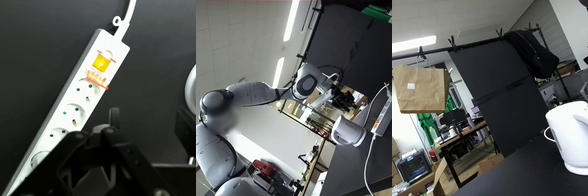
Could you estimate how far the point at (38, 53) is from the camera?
12 in
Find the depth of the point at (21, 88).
12 in
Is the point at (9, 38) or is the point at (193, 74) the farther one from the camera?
the point at (193, 74)
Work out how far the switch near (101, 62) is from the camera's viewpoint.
11 in
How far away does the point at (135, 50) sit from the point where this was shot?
13 in
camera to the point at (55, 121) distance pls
12 in
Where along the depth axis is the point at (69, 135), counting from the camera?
5 in
